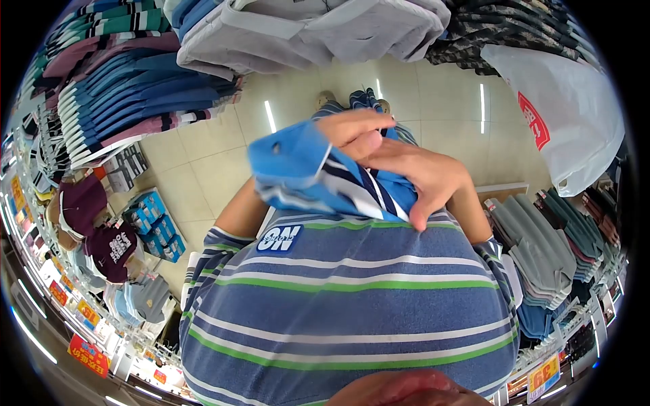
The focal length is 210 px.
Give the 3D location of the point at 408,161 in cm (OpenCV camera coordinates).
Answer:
(11.1, -5.6, 23.2)

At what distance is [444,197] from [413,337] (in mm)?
160

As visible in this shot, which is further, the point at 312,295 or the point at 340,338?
the point at 312,295

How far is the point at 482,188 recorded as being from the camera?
49.14 inches

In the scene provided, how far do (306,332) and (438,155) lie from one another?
0.258 m

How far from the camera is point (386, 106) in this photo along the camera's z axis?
3.694 ft

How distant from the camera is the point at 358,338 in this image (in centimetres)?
13.9

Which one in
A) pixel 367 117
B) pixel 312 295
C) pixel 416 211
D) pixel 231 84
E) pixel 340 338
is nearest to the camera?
pixel 340 338

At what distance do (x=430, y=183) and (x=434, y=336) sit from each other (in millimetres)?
166

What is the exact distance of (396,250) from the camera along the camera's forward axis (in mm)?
183

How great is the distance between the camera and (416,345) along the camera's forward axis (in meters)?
0.130

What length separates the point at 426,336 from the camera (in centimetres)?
13.3

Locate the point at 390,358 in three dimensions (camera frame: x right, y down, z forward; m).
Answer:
(0.059, 0.120, 0.126)

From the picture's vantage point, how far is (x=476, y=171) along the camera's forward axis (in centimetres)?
120.3

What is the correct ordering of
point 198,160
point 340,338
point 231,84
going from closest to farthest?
point 340,338 < point 231,84 < point 198,160

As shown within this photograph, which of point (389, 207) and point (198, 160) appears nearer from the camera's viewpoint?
point (389, 207)

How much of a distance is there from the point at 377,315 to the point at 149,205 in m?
2.394

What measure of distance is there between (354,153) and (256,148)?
0.354ft

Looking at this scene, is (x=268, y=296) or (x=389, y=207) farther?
(x=389, y=207)

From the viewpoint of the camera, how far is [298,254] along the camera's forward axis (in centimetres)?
19.7

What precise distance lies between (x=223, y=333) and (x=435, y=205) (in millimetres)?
260

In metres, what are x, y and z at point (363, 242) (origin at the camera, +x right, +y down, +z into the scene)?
(0.046, 0.034, 0.195)

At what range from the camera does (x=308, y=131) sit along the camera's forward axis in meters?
0.206
